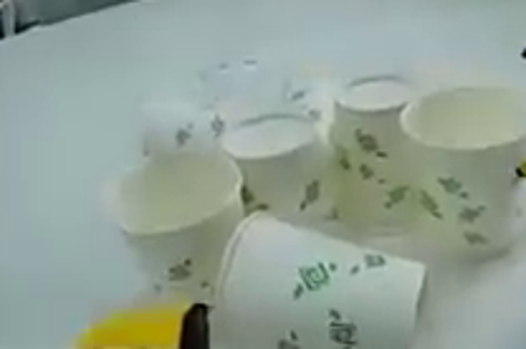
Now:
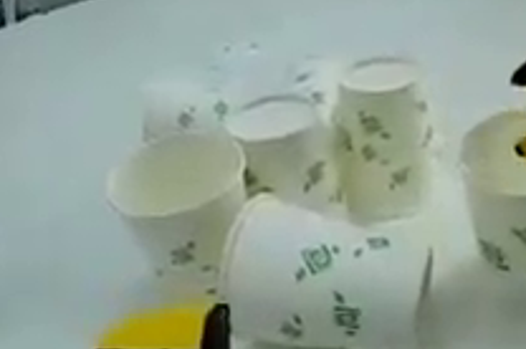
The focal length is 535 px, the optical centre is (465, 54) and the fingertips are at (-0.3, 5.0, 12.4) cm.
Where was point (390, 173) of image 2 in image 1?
[387, 191]
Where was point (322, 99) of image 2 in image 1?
[319, 117]
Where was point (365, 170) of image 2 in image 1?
[362, 188]
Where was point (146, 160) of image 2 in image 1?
[144, 177]
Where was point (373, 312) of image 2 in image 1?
[369, 329]
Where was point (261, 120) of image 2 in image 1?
[258, 137]
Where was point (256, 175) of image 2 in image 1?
[253, 193]
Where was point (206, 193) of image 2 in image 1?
[203, 210]
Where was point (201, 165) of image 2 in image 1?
[198, 182]
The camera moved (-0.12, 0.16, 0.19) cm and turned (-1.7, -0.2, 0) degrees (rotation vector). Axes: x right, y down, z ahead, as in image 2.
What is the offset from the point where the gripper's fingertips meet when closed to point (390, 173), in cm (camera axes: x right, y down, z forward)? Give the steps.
In image 1: (387, 191)
Lens distortion: small
With the camera's turn undone = (387, 191) rotated by (1.7, 0.2, 0) degrees = (389, 174)
Shift in x = 389 − 390 = -1 px, too small to triangulate
Depth ≈ 31.2 cm
Right of the camera ≈ -4.5 cm
Down from the camera ≈ 7.1 cm
Offset = (right, down, depth) − fingertips = (-4.5, 7.1, 31.2) − (-0.3, 5.0, 12.4) = (-4.2, 2.1, 18.8) cm
Is that point where the fingertips would close? no
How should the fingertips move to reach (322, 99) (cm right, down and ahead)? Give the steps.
In image 1: (319, 117)
Lens distortion: small
With the camera's turn undone = (319, 117) rotated by (1.7, 0.2, 0) degrees = (321, 101)
Shift in y = 101 − 99 = 2 px, too small to triangulate
Depth ≈ 34.7 cm
Right of the camera ≈ -9.6 cm
Down from the camera ≈ 3.1 cm
Offset = (right, down, depth) − fingertips = (-9.6, 3.1, 34.7) − (-0.3, 5.0, 12.4) = (-9.3, -1.9, 22.3) cm
Is that point where the fingertips would close? no
